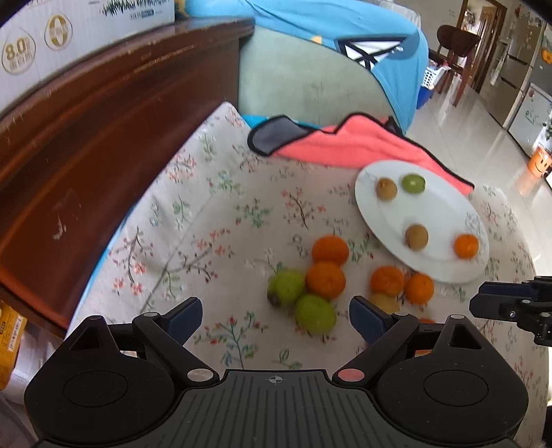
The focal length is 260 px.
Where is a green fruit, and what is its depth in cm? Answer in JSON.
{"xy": [315, 315], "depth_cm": 18.9}
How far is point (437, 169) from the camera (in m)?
0.351
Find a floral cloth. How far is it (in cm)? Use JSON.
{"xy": [227, 216], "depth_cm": 26.8}
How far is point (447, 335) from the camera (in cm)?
6.8
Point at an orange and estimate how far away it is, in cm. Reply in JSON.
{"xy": [324, 279], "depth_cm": 20.4}
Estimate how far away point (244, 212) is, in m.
0.274
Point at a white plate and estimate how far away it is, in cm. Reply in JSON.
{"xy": [441, 209], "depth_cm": 30.7}
